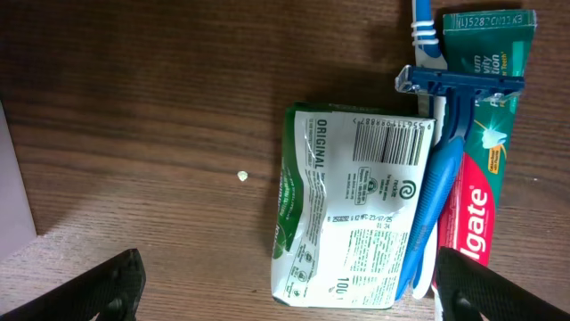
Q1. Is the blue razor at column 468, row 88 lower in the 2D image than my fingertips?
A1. No.

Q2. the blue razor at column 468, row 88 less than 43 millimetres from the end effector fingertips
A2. No.

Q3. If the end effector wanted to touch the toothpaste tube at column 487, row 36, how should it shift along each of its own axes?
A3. Right 82 millimetres, then up 68 millimetres, then forward 53 millimetres.

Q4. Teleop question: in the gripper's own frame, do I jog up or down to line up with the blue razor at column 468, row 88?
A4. Up.

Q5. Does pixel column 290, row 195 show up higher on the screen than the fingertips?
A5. Yes.

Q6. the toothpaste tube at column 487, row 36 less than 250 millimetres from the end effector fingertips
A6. Yes.

